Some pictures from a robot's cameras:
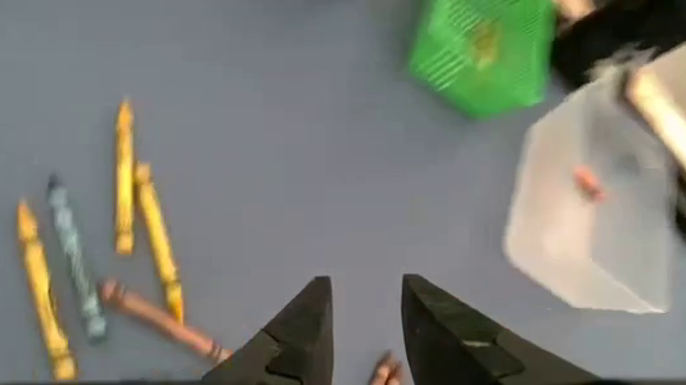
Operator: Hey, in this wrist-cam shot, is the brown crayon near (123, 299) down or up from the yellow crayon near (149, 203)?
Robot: down
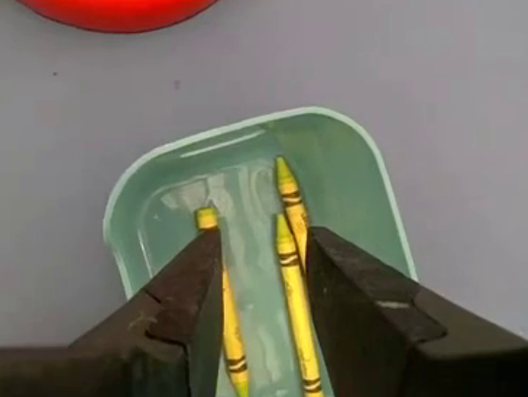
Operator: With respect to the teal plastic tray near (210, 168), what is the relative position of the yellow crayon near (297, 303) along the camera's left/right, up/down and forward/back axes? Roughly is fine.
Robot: right by 4 cm, down by 6 cm, forward by 0 cm
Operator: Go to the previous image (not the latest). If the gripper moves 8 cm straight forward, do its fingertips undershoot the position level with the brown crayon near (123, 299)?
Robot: yes
